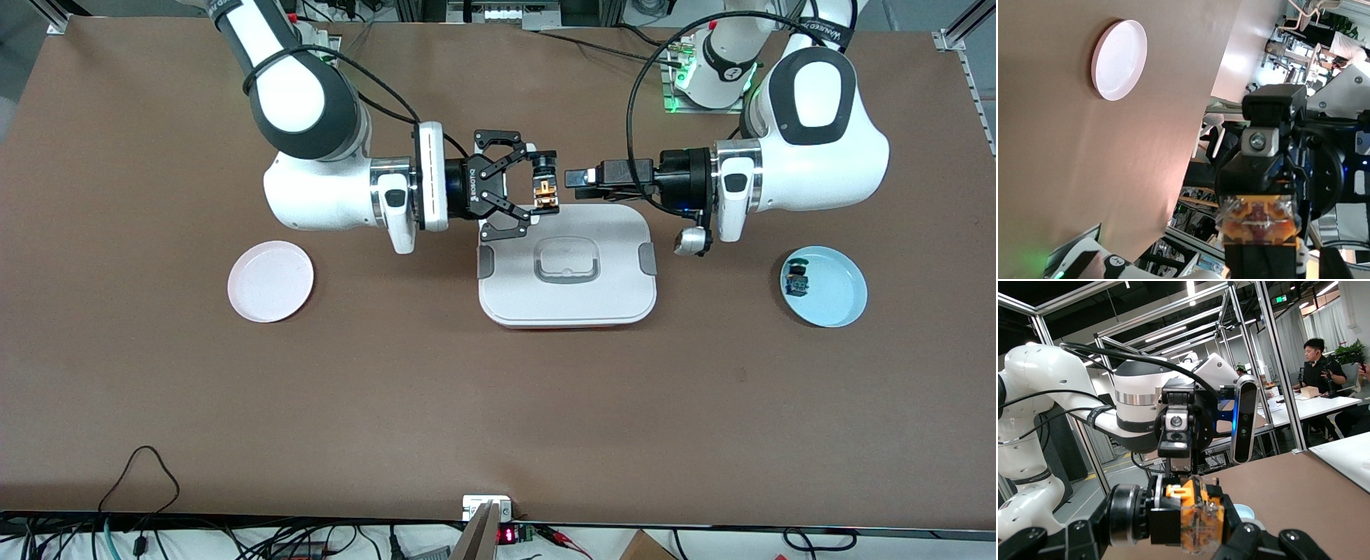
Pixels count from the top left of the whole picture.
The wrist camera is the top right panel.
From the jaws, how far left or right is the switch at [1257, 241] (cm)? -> 2.0 centimetres right
